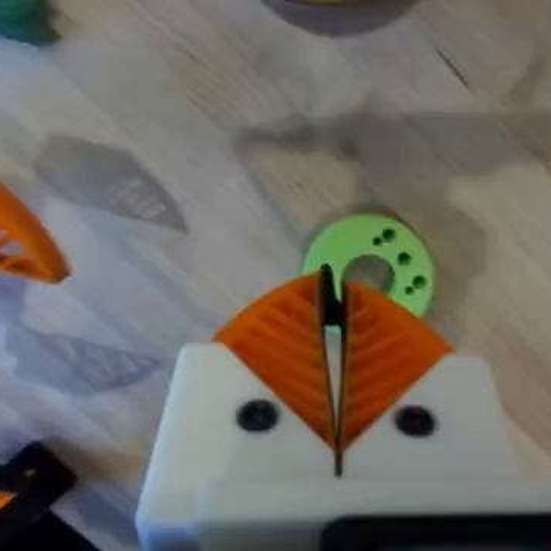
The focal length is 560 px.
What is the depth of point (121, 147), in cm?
37.4
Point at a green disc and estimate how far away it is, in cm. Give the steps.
Pixel: (360, 236)
Edges: (314, 239), (434, 276)
Apparent size = sqrt((434 - 314)^2 + (276 - 239)^2) = 126 px
Actual size ≈ 8.4 cm
Distance = focal length * actual size / apparent size = 560 * 8.4 / 126 = 37.3 cm
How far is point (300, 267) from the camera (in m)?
0.40
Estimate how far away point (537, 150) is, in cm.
37.6
